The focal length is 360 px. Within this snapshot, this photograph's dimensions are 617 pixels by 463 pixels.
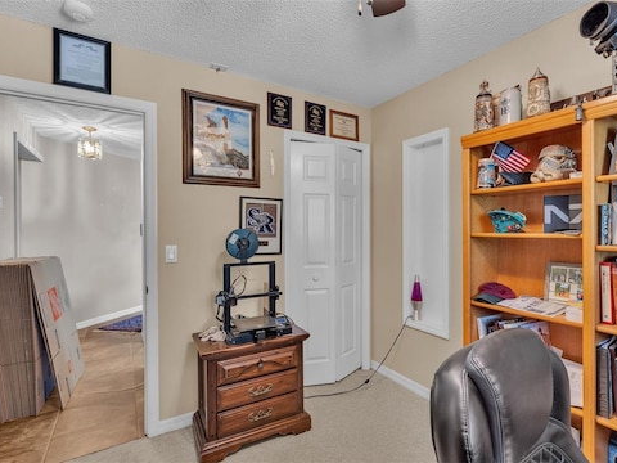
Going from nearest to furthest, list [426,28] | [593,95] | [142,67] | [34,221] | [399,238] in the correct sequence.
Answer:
[593,95] < [426,28] < [142,67] < [399,238] < [34,221]

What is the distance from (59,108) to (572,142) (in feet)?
13.6

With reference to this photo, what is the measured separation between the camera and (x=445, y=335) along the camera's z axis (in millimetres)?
2576

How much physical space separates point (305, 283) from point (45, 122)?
333 centimetres

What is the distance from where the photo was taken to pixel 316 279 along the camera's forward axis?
3085 millimetres

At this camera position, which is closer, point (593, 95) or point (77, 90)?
point (593, 95)

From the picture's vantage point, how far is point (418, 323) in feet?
9.36

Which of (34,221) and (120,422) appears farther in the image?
(34,221)

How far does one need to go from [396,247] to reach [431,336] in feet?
2.57

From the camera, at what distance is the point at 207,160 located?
8.67 ft

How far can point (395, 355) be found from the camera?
309 centimetres

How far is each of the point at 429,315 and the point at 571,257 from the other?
49.6 inches

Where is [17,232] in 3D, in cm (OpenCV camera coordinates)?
(-261, 1, 355)

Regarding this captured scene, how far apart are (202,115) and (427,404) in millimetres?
2698

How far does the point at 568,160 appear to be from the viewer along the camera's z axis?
1657 millimetres

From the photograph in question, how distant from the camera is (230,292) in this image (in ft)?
8.20

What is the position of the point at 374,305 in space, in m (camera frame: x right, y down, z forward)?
(0.64, 0.70, 3.33)

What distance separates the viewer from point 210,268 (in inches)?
105

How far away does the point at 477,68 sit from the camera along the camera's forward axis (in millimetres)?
2304

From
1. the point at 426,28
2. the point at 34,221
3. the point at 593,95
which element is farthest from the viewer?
the point at 34,221

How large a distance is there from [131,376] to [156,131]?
2.27 metres

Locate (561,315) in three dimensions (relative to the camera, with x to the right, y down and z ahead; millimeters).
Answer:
(1251, 417, 1645)

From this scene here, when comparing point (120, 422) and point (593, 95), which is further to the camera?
point (120, 422)
